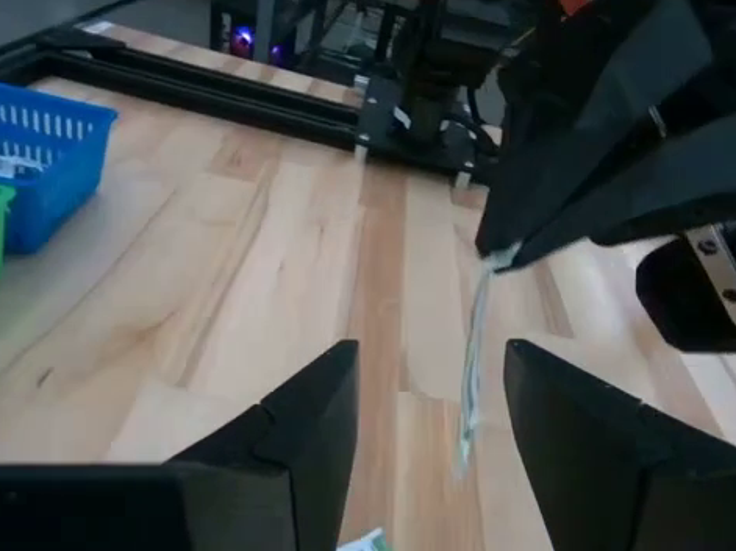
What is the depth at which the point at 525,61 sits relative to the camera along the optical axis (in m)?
0.158

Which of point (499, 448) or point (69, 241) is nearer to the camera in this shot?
point (499, 448)

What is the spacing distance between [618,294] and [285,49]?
2.133 meters

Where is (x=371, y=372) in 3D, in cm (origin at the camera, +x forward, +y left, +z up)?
(29.4, -0.2, -5.6)

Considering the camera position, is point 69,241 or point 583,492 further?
point 69,241

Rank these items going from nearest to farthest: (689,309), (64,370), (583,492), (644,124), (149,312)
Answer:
1. (583,492)
2. (644,124)
3. (689,309)
4. (64,370)
5. (149,312)

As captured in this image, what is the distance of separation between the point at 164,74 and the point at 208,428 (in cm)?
42.3

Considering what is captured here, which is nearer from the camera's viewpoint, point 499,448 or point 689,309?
point 689,309

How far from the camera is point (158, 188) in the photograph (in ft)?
1.275

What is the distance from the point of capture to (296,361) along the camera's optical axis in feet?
0.945

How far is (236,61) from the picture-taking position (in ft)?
2.092

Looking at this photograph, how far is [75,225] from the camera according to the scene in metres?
0.335

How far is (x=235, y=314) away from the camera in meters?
0.306

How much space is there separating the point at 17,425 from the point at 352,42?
3.114m

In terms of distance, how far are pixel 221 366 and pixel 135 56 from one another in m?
0.407

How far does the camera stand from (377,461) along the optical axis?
250 mm

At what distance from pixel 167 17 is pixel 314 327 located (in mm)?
3538

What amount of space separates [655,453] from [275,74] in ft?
2.142

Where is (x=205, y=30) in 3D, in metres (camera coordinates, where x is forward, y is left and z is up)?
(3.181, 1.009, 1.527)

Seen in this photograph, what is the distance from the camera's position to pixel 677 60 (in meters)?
0.123

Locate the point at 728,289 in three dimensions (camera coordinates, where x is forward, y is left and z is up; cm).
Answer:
(16.8, -12.4, -0.5)

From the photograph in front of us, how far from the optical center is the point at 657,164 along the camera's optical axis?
129 millimetres

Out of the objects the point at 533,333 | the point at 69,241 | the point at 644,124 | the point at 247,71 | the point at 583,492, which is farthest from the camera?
the point at 247,71
